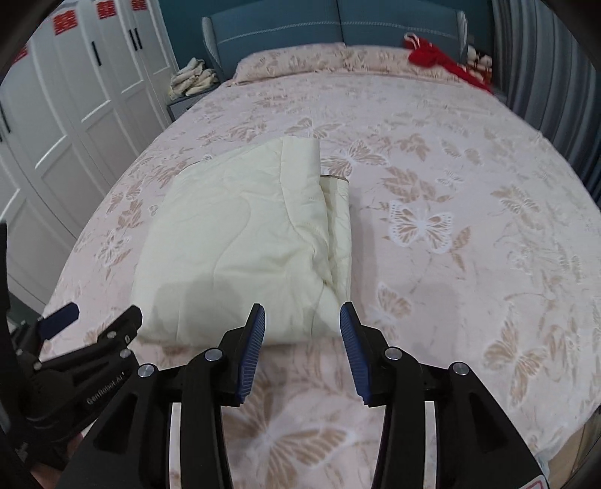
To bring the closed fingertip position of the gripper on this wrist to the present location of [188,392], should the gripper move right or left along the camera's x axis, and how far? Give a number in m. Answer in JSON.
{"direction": "left", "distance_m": 0.038}

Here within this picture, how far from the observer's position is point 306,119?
58.3 cm

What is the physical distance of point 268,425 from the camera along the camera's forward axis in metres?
0.191

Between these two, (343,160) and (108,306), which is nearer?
(108,306)

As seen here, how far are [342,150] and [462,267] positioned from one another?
337 millimetres

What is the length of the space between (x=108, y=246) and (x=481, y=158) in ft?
2.970

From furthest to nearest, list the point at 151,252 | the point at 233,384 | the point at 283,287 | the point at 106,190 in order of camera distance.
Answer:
the point at 106,190, the point at 151,252, the point at 283,287, the point at 233,384

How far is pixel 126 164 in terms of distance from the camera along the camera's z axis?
1.116 m

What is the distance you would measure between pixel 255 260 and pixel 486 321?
280 mm

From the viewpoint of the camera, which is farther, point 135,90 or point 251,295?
point 135,90

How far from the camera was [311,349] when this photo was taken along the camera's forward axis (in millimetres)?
238

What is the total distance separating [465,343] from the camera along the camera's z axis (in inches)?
8.10

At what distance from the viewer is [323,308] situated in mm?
167

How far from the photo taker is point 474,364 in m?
0.188

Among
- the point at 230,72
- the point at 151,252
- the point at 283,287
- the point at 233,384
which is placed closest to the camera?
the point at 233,384

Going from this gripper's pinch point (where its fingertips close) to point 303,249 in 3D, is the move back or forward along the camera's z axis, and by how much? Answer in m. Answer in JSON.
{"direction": "forward", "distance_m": 0.054}

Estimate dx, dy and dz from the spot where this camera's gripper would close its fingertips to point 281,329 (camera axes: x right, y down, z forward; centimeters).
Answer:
(-1.7, 2.2, 4.4)

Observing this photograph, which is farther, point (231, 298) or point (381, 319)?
point (381, 319)

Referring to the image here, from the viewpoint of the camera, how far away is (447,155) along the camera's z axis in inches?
16.43

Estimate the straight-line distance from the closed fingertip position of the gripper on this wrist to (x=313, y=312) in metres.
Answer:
0.040

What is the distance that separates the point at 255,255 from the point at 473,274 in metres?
0.281

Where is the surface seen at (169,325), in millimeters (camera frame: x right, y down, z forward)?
(-126, 69, 189)

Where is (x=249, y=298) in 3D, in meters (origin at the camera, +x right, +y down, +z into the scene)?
(-0.040, 0.035, 0.177)

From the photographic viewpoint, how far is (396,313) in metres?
0.246

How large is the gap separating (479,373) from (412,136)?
0.519 m

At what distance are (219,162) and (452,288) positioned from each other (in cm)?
35.3

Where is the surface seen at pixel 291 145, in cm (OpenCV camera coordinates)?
(-1.3, -13.6, 27.2)
